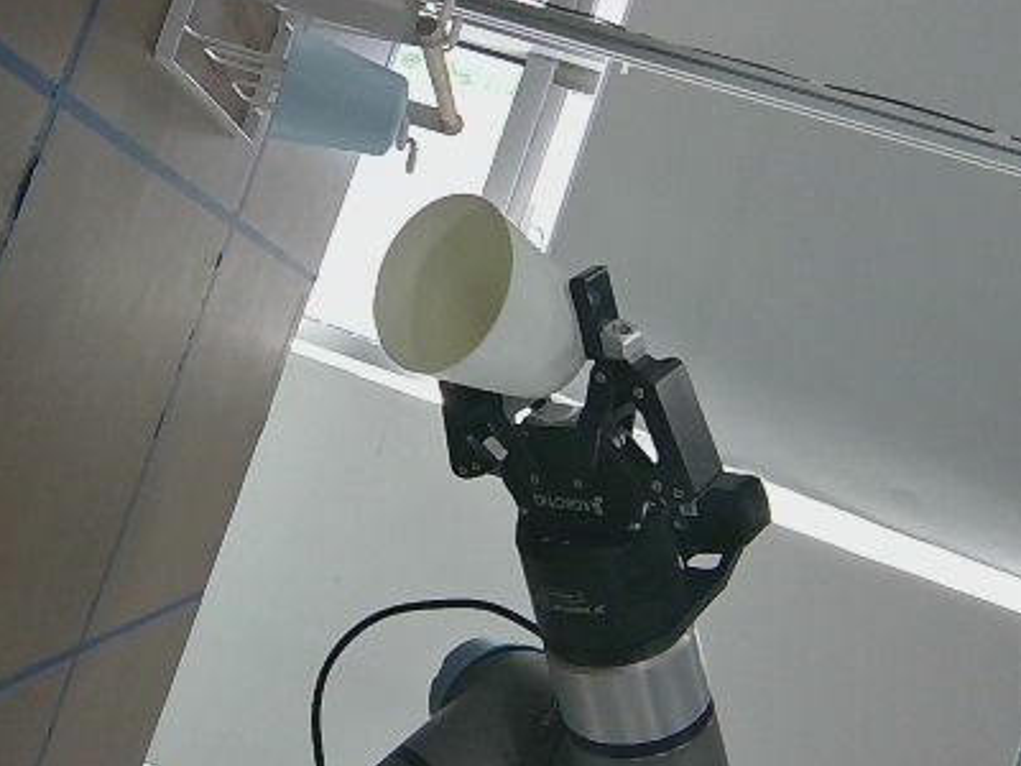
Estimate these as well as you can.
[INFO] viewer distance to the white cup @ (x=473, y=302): 55.7 centimetres.
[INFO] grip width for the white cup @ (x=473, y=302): 9.6 centimetres.
